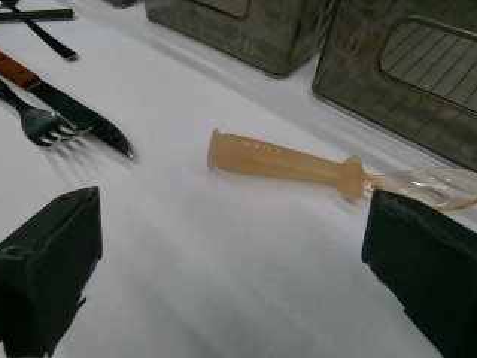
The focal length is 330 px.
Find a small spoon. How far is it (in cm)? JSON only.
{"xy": [449, 188], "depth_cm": 16.3}
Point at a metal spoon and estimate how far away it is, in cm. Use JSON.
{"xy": [61, 49], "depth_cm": 25.8}
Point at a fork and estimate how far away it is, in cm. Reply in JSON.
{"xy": [49, 130], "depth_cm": 19.4}
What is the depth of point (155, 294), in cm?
13.3
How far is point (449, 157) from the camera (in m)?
0.175
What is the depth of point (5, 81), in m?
0.227
